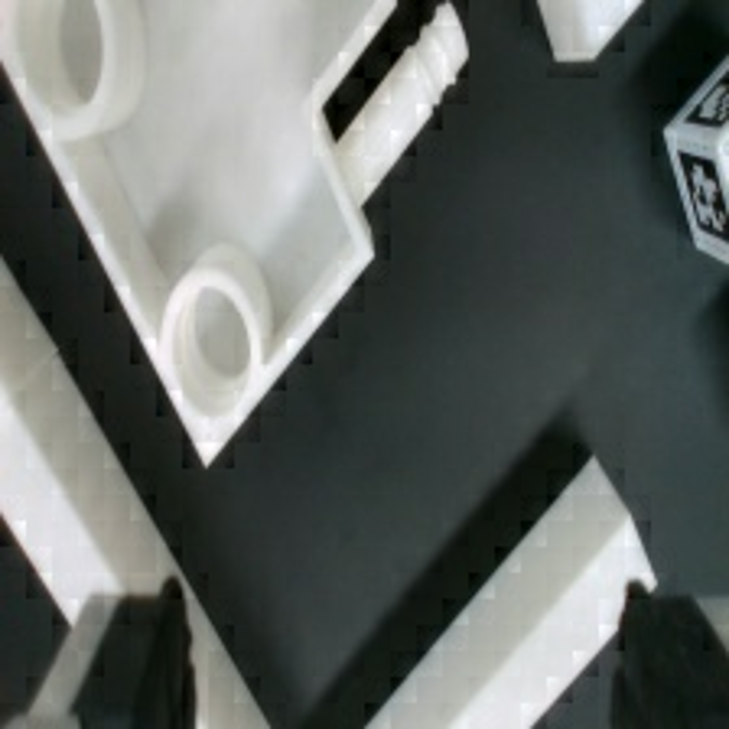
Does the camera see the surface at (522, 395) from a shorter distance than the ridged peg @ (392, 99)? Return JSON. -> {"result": false}
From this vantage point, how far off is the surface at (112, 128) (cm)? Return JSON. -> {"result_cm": 17.1}
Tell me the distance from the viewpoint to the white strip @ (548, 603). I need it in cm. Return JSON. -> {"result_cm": 19.1}
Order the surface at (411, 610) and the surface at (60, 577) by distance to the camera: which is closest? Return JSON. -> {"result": "surface at (60, 577)"}
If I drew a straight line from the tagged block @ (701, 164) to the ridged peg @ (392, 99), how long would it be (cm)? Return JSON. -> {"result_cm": 10.5}
